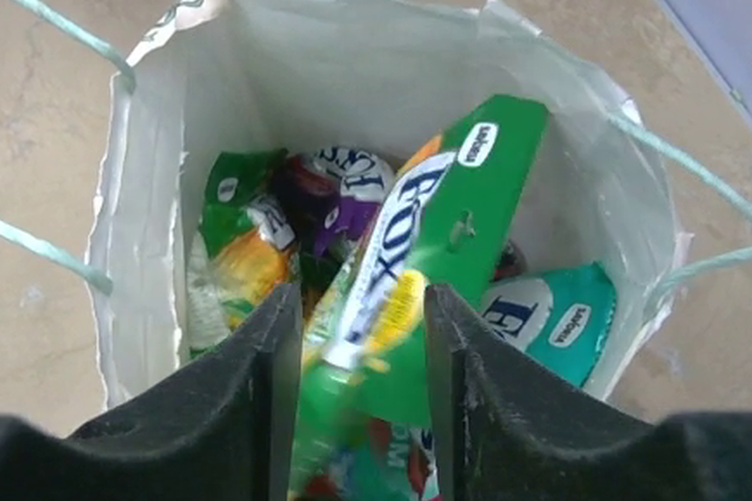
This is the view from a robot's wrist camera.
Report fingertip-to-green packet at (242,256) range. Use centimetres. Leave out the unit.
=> 16.6
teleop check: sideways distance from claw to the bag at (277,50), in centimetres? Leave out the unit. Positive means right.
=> -3.8
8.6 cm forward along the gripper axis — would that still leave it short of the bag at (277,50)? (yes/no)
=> Yes.
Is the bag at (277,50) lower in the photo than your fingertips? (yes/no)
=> No.
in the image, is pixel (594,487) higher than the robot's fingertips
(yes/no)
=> No.
